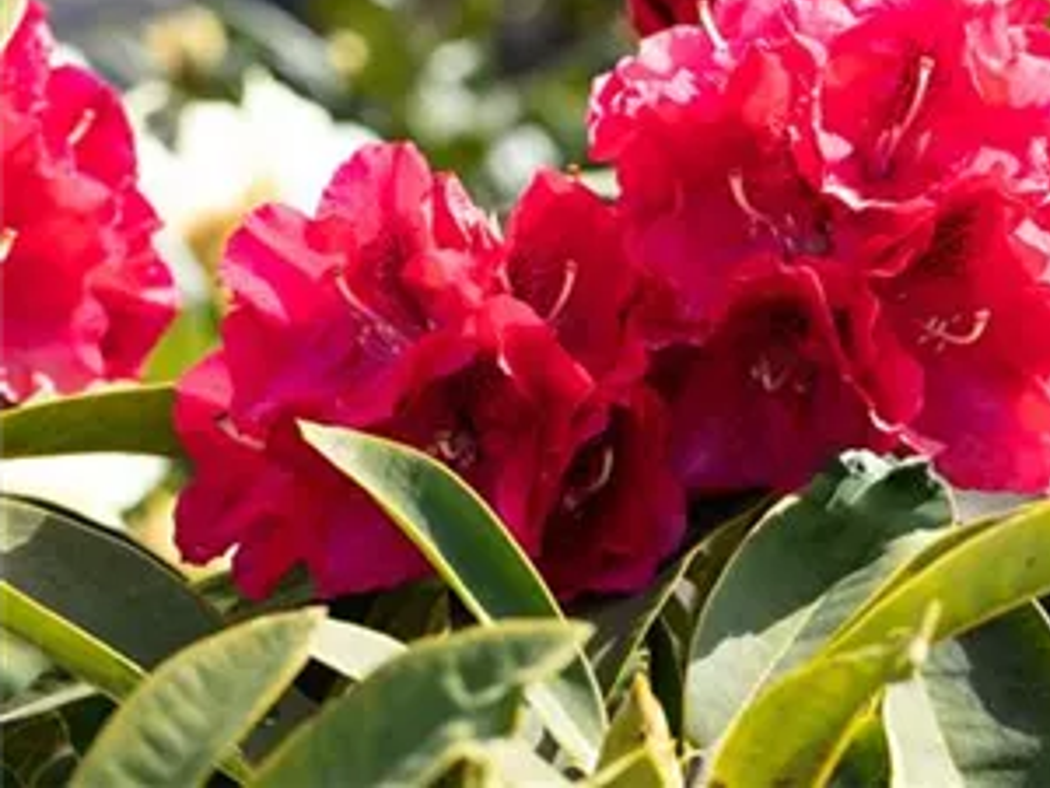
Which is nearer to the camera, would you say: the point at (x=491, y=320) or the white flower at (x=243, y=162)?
The point at (x=491, y=320).
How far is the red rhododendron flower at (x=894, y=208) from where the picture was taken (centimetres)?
117.0 centimetres.
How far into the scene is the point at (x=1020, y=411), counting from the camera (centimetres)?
120.3 centimetres.
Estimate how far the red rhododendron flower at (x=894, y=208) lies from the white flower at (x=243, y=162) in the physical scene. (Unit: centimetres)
58.9 centimetres.
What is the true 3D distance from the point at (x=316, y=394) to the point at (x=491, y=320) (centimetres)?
4.6 centimetres.
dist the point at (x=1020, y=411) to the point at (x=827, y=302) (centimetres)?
5.8 centimetres.
